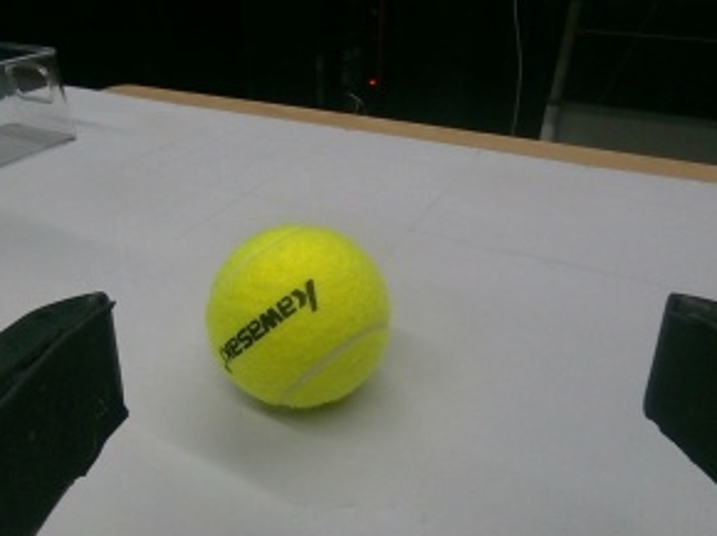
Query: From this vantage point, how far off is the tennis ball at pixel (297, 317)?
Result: 6.5 in
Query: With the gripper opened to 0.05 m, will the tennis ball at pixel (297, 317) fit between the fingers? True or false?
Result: False
